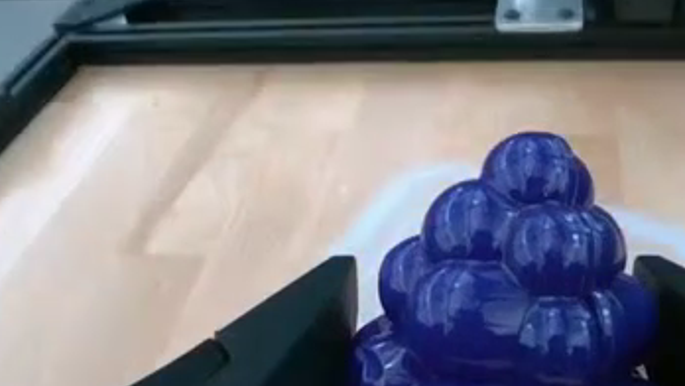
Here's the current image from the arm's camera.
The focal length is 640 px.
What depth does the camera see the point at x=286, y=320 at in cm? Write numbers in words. Eight centimetres.
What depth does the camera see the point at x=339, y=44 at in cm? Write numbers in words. Forty centimetres.
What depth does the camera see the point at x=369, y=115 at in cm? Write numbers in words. Thirty-six centimetres.
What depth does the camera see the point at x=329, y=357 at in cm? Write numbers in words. Nine centimetres.
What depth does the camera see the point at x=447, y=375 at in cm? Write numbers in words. Eight centimetres.
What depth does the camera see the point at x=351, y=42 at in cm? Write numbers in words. Forty centimetres.
